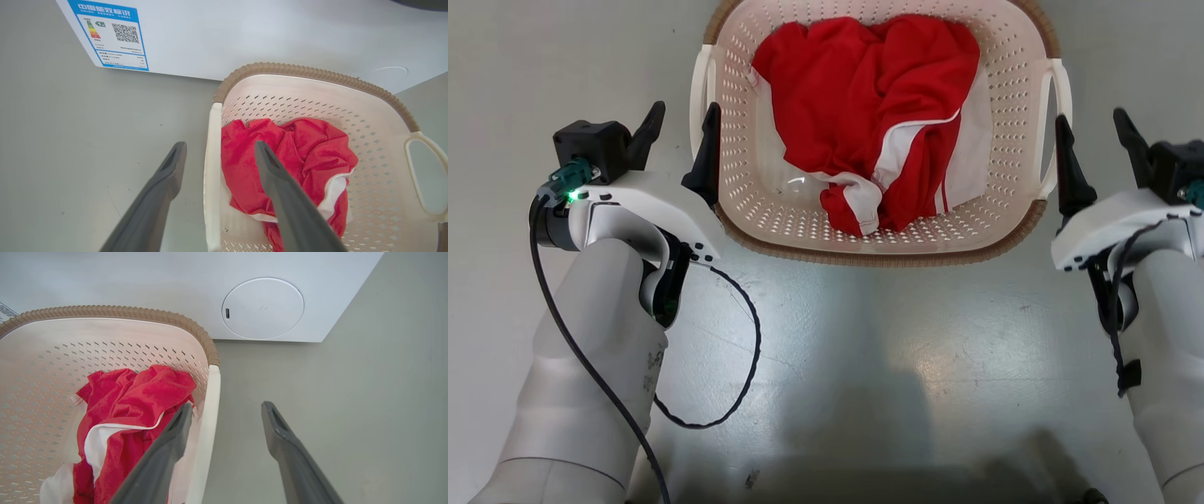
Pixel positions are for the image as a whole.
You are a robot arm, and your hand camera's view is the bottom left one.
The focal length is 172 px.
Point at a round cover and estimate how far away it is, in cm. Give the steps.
Location: (262, 308)
Edge pixels: (222, 308), (304, 308)
Span in pixels = 304 − 222 = 82 px
Actual span ≈ 10.4 cm
Depth = focal length × actual span ÷ span in pixels = 172 × 10.4 ÷ 82 = 21.8 cm
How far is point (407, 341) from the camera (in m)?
0.279
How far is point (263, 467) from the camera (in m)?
0.228
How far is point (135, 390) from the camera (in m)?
0.187
